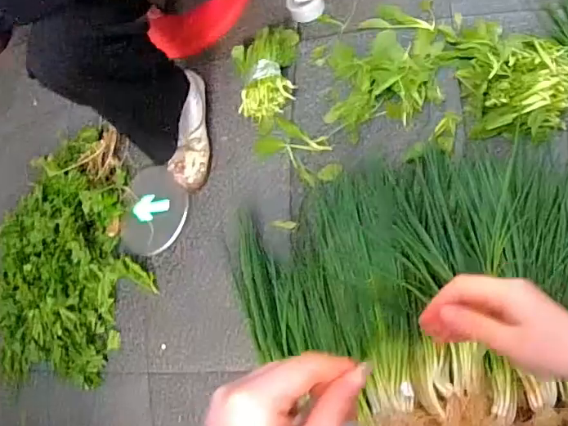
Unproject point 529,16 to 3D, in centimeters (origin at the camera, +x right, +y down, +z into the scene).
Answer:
(43.5, -38.2, 81.5)

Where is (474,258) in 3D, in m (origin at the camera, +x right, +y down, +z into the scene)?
(0.246, 0.059, 0.615)

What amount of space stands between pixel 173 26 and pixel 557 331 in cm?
98.0

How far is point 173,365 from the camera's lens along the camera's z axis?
0.881 metres

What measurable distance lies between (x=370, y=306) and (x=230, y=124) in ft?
1.570

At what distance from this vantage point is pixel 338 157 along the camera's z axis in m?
0.855

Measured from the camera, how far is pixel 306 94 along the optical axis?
930 millimetres

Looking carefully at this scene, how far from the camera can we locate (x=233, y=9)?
1.071 metres

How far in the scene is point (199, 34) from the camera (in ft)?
3.415

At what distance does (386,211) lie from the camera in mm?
701

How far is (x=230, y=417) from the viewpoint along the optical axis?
223mm

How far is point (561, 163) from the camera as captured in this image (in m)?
0.700

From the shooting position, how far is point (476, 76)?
755 millimetres

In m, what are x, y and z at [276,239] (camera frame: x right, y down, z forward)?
(-0.012, 0.042, 0.840)
